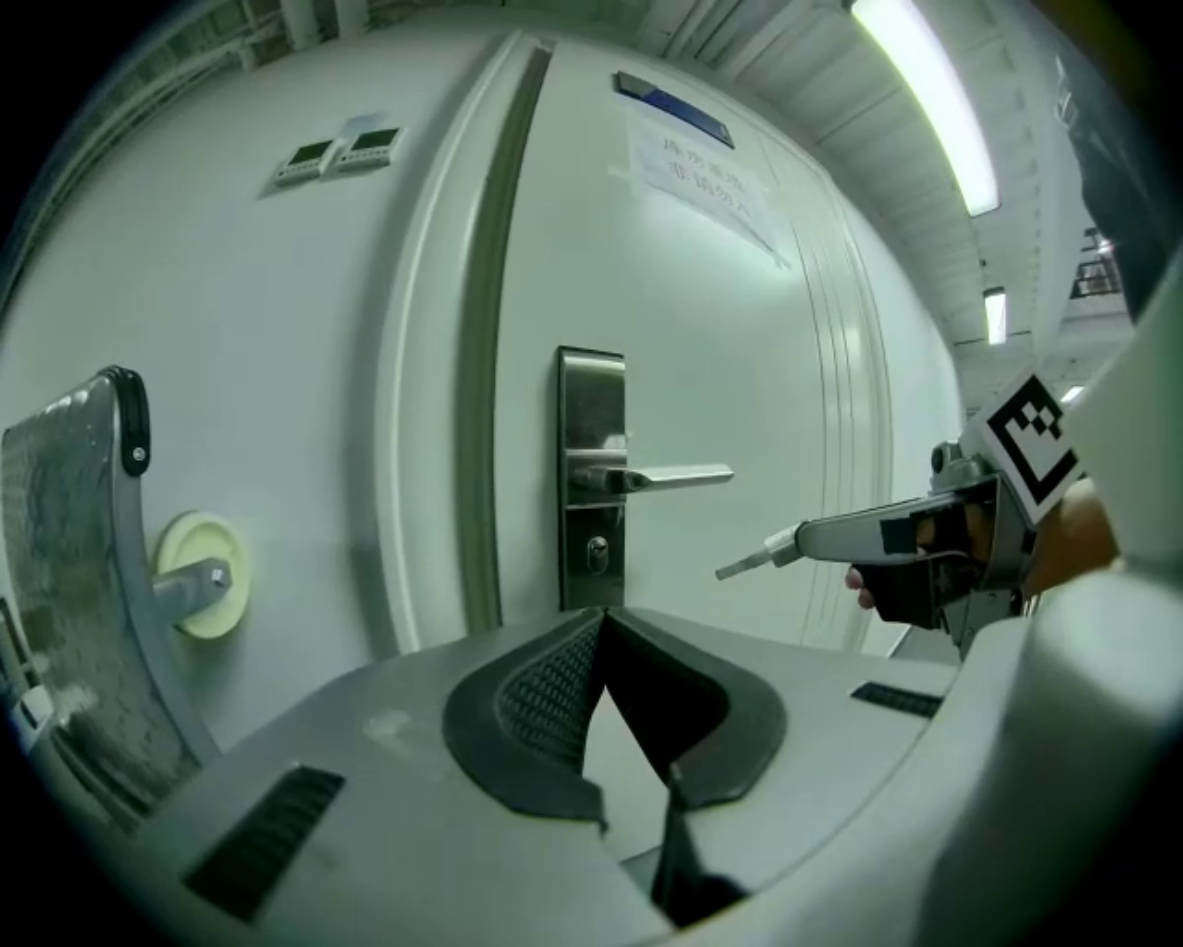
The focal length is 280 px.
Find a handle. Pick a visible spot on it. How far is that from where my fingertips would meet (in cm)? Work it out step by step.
Where the fingertips would meet: pixel (615, 600), depth ≈ 11.0 cm
Handle: pixel (618, 481), depth ≈ 22.0 cm
Forward = object depth - fingertip depth = 22.0 - 11.0 = 11.0 cm
Right of the fingertips ≈ 1.0 cm
Down from the fingertips ≈ -4.6 cm
Distance = sqrt(forward^2 + right^2 + down^2) = sqrt(11.0^2 + 1.0^2 + (-4.6)^2) = 12.0 cm
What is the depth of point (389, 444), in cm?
21.9
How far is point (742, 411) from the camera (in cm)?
34.8
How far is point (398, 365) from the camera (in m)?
0.217
